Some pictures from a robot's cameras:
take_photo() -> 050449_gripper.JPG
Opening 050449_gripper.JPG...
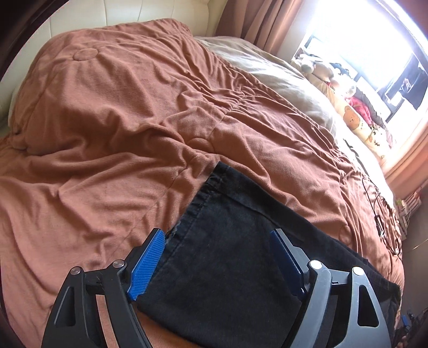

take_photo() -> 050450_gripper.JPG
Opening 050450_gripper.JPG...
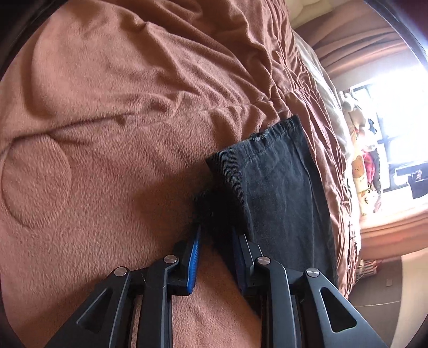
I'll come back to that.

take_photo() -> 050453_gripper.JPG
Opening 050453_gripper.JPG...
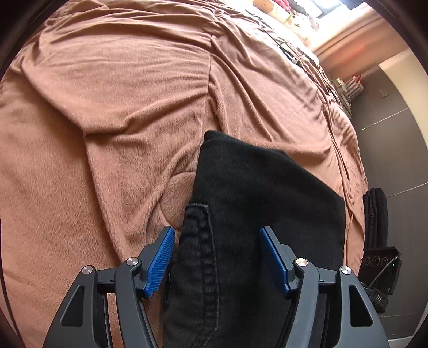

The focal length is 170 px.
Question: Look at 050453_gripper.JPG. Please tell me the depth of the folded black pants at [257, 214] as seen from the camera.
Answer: 11.6 centimetres

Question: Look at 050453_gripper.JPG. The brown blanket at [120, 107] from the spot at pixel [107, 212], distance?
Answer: 9.6 centimetres

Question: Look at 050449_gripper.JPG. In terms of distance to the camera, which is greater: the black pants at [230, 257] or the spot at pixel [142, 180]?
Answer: the spot at pixel [142, 180]

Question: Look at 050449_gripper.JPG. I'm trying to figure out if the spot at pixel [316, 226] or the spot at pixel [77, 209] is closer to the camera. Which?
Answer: the spot at pixel [77, 209]

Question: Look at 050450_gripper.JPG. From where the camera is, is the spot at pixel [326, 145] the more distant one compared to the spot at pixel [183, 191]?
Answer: yes

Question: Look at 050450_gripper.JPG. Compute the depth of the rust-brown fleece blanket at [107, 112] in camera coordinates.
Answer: 7.7 centimetres

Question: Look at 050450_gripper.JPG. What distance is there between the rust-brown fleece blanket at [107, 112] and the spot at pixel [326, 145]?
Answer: 49.9 centimetres

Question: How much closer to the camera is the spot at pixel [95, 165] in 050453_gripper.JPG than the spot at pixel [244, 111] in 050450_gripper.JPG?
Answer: 8.5 centimetres

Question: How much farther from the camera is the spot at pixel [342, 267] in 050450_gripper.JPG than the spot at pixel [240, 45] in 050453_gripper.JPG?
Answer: 11.1 centimetres

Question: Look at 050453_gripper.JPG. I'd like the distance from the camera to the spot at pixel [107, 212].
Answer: 9.5 centimetres

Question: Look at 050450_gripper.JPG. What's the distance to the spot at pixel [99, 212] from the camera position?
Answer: 6.9 centimetres

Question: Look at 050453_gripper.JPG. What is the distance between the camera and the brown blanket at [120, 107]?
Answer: 12.2 centimetres

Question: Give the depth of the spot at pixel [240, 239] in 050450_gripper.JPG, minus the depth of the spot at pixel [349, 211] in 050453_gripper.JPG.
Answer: -22.7 centimetres

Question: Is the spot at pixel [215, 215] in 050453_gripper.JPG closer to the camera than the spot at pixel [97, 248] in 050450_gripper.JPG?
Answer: no

